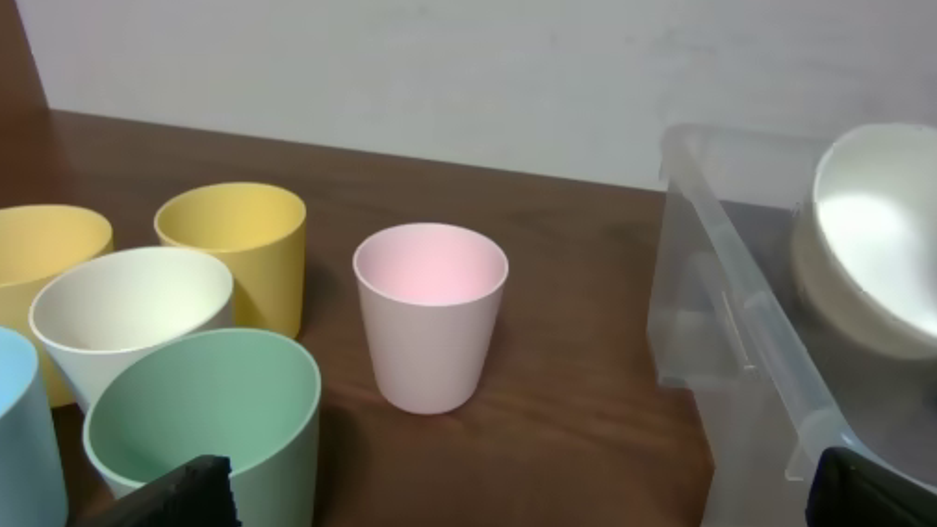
Operator: If a person has spotted the green cup @ (216, 396), is looking leftward in the picture the right advice for finding the pink cup @ (429, 268)?
Robot: no
Operator: Would shifting the gripper to the right, as the camera sees it, shrink its sideways misalignment with the pink cup @ (429, 268)?
Robot: no
Operator: After a horizontal flip of this photo, the gripper would be on which side of the white cup @ (145, 295): left or right?
Robot: left
